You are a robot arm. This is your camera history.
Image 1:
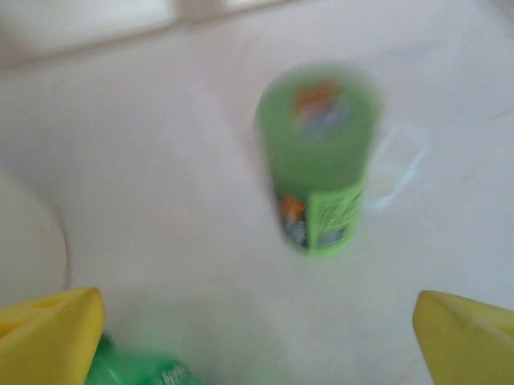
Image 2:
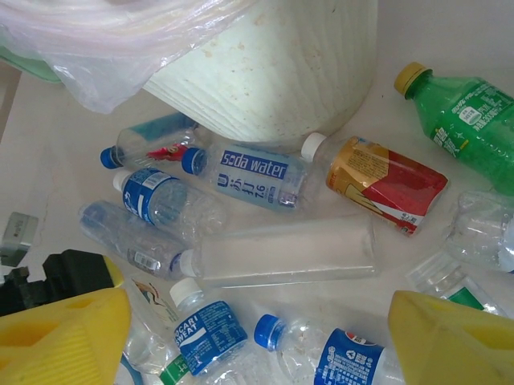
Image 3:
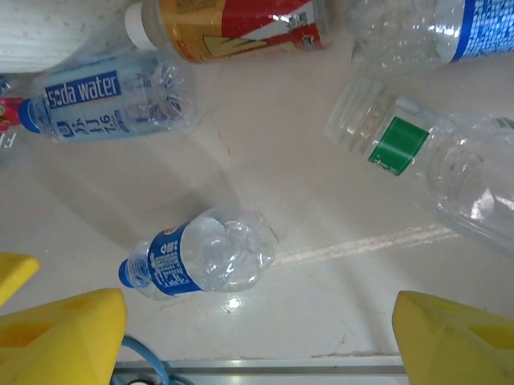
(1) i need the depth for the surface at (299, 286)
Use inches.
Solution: Roughly 10.3 inches.
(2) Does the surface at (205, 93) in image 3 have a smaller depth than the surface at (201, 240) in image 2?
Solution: Yes.
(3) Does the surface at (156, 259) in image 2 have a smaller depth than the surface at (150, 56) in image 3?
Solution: No.
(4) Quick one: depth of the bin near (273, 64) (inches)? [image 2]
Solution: Roughly 8.2 inches.
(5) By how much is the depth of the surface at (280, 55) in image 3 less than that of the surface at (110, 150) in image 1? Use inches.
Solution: 2.7 inches.
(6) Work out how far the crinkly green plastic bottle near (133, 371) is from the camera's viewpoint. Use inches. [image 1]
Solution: Roughly 5.5 inches.
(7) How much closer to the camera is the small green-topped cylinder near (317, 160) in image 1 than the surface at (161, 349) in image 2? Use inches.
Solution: 8.2 inches.
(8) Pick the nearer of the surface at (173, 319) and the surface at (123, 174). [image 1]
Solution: The surface at (173, 319).
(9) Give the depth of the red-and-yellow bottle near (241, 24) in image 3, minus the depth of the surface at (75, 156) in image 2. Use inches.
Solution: -14.2 inches.
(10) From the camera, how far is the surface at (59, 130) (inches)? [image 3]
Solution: Roughly 9.5 inches.
